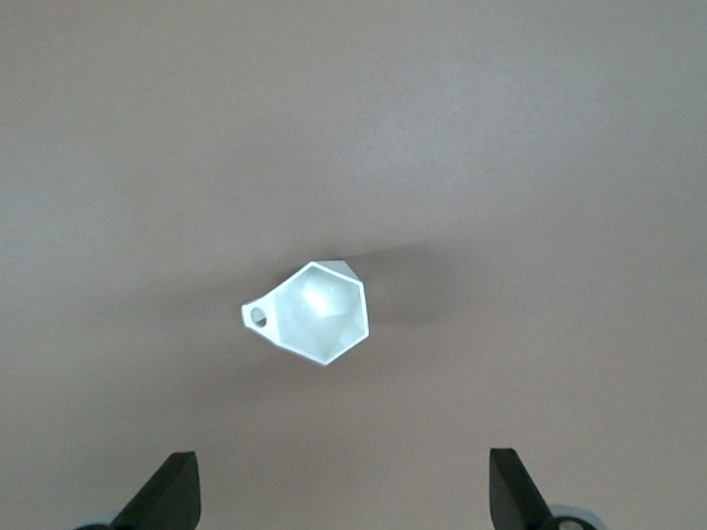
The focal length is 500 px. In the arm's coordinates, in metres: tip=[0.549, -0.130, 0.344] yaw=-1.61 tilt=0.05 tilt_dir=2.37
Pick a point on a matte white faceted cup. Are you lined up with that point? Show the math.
Matte white faceted cup: pixel (287, 314)
Where the gripper would land: (373, 287)
Error right in the picture ≈ -0.076 m
Error up in the picture ≈ -0.014 m
Picture right, in the arm's axes = (cos(yaw), sin(yaw)) = (cos(-1.61), sin(-1.61)) = (-0.039, -0.999)
Picture up, in the arm's axes = (-sin(yaw), cos(yaw)) = (0.999, -0.039)
Move = error right × picture right + error up × picture up = -0.076 × (-0.039, -0.999) + (-0.014) × (0.999, -0.039) = (-0.011, 0.076) m
New position = tip + move = (0.549, -0.130) + (-0.011, 0.076) = (0.538, -0.054) m
Distance to move = √((-0.011)² + 0.076²) = 0.077 m
Lined up (within 0.02 m)? 0.077 ≥ 0.02, so no
